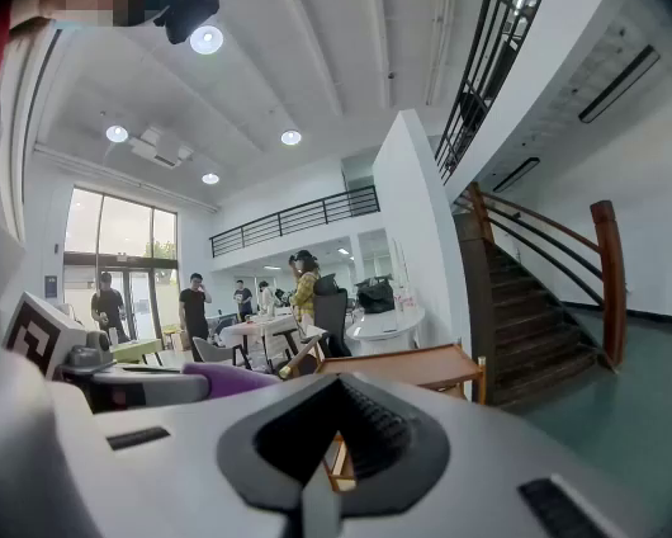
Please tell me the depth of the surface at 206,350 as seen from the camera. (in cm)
It's about 150.5 cm away.
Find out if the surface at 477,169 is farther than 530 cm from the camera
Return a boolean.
false
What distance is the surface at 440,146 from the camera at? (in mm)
Depth: 3445 mm.
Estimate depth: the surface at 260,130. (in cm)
Approximately 451.4 cm.
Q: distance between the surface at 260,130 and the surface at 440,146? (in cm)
That's roughly 458.2 cm.
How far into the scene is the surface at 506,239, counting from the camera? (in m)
Close to 3.296 m.
